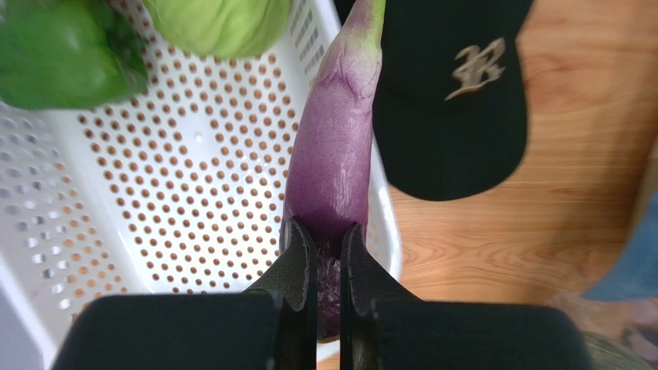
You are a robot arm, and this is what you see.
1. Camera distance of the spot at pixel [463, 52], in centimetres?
About 22.3 cm.
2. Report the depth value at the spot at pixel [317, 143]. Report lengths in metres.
About 0.121 m.
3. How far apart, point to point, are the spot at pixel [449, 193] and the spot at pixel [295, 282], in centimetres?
About 24.5 cm.
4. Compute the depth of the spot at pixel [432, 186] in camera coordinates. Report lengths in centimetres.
About 30.0 cm.
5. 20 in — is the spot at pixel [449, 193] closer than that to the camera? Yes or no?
Yes.
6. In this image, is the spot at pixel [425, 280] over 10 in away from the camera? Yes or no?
Yes.
